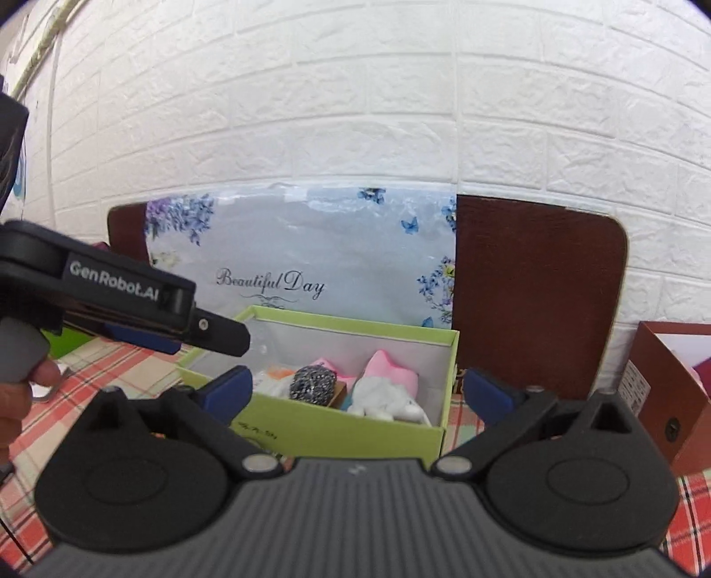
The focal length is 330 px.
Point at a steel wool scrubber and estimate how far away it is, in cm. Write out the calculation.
Pixel: (312, 385)
Endpoints: (292, 379), (334, 388)
Size in the image = sqrt((334 - 292)^2 + (388 - 379)^2) = 43 px
Actual size: about 4.5 cm
Depth = focal length * actual size / size in the image = 330 * 4.5 / 43 = 34.5 cm
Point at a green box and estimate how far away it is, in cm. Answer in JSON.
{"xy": [338, 434], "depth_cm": 25.9}
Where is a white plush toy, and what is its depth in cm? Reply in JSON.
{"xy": [385, 391], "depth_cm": 31.5}
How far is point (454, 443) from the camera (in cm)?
31.1
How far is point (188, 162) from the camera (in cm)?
43.3
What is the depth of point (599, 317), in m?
0.312
